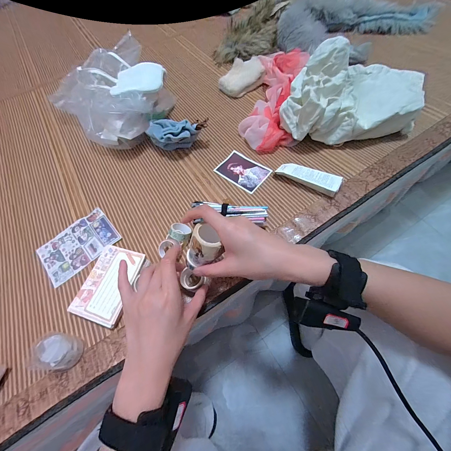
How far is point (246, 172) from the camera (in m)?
0.463
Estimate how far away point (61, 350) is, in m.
0.275
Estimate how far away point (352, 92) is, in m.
0.377
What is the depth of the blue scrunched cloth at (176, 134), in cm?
49.1
